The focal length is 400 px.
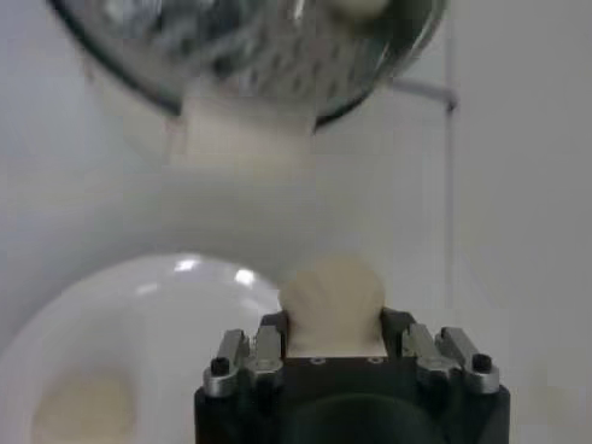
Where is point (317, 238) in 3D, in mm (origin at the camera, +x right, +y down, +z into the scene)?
(27, 20, 479)

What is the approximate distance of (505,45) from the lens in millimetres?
617

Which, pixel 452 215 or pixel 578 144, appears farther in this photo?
pixel 578 144

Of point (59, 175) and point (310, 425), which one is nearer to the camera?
point (310, 425)

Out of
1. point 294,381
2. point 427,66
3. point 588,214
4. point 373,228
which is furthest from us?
point 588,214

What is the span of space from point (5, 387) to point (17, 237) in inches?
5.20

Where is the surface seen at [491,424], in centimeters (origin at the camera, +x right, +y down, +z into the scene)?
(6.7, 6.9, 13.0)

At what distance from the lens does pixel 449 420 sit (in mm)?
131

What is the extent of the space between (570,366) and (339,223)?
17.79 inches

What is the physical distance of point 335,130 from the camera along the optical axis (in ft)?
1.65

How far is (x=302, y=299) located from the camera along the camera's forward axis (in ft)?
0.74

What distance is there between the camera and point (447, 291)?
532mm

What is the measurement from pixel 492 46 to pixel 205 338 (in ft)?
1.96

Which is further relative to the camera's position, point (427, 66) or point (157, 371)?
point (427, 66)

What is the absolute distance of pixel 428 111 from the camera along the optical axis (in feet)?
1.81

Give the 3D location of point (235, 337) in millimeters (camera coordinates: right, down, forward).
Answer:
(-27, 51, 178)

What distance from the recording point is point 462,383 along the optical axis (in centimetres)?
14.7

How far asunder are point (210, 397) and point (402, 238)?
41.3cm

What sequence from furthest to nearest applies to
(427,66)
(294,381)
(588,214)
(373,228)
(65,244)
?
(588,214), (427,66), (373,228), (65,244), (294,381)

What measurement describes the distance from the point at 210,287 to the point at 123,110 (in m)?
0.20

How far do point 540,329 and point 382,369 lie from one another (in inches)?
21.88

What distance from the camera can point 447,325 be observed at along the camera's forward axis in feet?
1.73

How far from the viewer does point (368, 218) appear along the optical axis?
0.50m
